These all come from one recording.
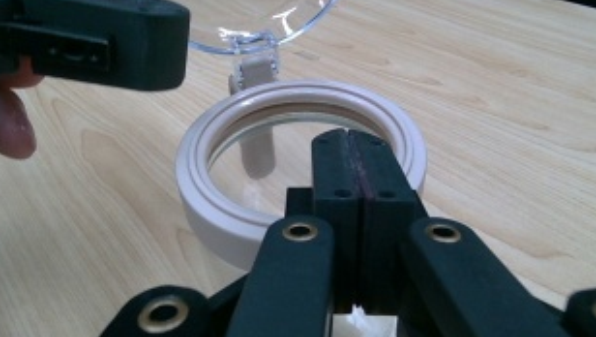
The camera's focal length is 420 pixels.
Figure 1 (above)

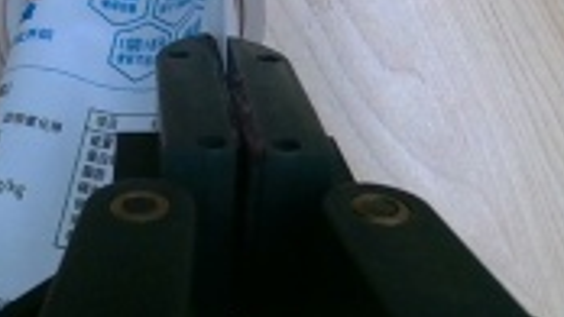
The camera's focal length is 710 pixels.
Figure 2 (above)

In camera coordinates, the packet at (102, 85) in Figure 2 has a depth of 14 cm.
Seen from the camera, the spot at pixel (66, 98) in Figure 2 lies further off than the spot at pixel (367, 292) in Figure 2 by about 7 cm.
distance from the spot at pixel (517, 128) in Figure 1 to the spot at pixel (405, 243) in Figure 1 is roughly 25 cm
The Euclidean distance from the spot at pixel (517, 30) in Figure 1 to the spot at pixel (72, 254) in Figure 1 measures 40 cm.
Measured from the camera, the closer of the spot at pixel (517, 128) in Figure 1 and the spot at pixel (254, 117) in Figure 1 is the spot at pixel (254, 117) in Figure 1.
